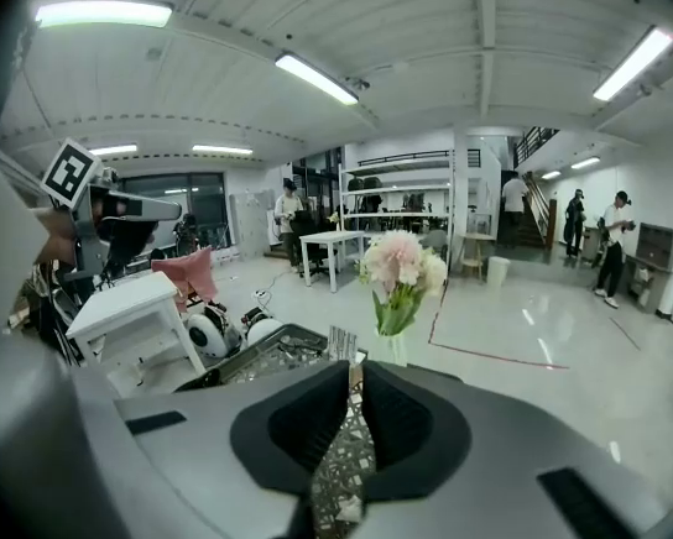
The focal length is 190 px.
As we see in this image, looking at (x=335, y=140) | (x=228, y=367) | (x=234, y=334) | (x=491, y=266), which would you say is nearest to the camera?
(x=228, y=367)

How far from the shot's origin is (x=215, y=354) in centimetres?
131.3

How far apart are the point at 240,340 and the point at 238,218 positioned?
402.9 cm

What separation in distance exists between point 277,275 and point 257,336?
2443 millimetres

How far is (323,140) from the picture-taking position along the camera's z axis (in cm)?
372.5

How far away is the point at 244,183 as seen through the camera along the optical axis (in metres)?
4.810

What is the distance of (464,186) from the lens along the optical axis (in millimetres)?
2440

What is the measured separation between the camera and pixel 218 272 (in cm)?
397.7

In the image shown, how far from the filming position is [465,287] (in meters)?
2.211

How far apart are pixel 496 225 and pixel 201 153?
24.217 feet

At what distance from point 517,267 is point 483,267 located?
68.4 cm

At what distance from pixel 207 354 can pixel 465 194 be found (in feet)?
12.505

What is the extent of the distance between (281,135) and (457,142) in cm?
341.0

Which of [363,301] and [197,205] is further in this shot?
[197,205]

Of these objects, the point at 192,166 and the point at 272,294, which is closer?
the point at 272,294

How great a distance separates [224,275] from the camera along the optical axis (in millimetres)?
3761

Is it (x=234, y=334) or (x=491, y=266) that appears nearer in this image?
(x=234, y=334)

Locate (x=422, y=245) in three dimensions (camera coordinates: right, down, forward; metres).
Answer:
(1.196, -0.341, 2.434)

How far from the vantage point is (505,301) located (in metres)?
1.715

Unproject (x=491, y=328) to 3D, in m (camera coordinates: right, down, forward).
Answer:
(1.412, 0.543, 1.340)

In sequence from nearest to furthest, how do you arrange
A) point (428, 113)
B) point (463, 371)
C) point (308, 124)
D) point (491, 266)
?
1. point (463, 371)
2. point (491, 266)
3. point (428, 113)
4. point (308, 124)

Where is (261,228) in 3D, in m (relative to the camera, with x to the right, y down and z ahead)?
(-2.157, -1.185, 5.173)

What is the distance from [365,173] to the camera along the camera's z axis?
3.333 meters
